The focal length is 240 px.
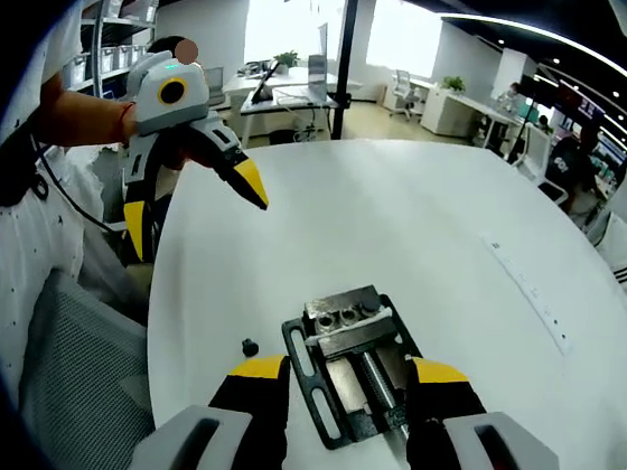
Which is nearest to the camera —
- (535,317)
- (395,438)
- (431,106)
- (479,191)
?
(395,438)

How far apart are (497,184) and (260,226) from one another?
71.1 cm

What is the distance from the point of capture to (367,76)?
3.74 meters

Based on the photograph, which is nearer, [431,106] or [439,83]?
[431,106]

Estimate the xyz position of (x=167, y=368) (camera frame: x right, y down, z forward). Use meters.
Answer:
(-0.178, 0.152, 0.208)

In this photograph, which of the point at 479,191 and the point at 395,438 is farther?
the point at 479,191

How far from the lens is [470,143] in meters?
3.24

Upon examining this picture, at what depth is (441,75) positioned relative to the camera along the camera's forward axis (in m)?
3.66

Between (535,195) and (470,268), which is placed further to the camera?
(535,195)

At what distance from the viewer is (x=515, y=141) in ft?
8.81

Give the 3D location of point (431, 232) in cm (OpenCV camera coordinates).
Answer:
(21.1, -0.6, 38.9)

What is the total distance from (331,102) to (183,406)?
2.487 ft

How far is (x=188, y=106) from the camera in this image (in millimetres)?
184

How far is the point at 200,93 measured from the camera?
0.18m

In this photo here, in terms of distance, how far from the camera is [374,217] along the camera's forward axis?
41.0 cm

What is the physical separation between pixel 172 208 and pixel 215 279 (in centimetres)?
21.7

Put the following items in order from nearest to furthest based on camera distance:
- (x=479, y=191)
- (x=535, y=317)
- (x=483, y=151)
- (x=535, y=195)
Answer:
(x=535, y=317) < (x=479, y=191) < (x=535, y=195) < (x=483, y=151)

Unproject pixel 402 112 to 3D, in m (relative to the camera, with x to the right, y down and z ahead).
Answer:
(1.622, -2.367, 3.863)

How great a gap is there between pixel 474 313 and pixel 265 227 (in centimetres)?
34.7

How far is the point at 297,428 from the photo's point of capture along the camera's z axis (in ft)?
0.58

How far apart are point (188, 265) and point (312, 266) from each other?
18.7 cm

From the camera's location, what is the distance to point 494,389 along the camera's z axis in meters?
0.18

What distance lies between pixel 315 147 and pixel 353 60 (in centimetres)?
419.2
